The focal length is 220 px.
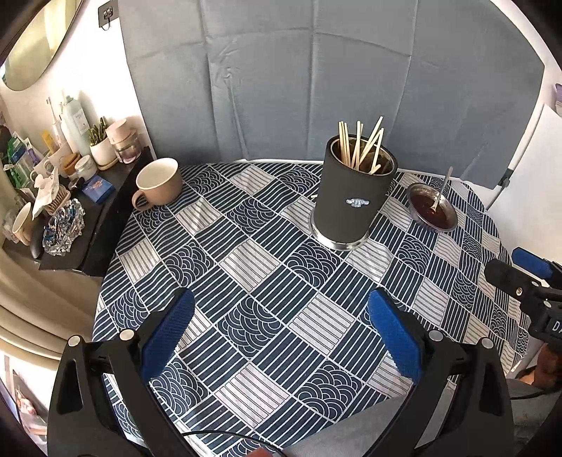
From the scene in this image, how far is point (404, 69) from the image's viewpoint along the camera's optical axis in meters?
0.295

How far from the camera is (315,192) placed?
45.9 cm

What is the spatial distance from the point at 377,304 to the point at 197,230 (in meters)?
0.350

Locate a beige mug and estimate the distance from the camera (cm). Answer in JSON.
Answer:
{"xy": [159, 185], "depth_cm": 36.3}

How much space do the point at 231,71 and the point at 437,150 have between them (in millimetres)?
548

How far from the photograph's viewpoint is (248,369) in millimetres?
247

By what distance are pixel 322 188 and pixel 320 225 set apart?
0.242 ft

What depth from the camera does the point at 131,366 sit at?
4.9 cm

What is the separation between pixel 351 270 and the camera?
0.347 m

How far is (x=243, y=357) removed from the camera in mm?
258

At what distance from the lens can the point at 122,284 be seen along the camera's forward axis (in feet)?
0.999

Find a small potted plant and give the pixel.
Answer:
[100,147]

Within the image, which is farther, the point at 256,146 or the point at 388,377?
the point at 256,146

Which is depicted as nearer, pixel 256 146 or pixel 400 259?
pixel 400 259

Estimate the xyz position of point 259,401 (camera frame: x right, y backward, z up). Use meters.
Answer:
(-0.028, -0.219, -0.228)

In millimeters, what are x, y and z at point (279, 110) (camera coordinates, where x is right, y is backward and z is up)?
(-1, -402, 246)

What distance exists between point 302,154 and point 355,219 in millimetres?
252

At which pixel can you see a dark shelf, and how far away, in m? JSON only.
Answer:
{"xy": [105, 207], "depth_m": 0.329}

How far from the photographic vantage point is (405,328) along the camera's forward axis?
72 millimetres

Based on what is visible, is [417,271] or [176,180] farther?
[176,180]
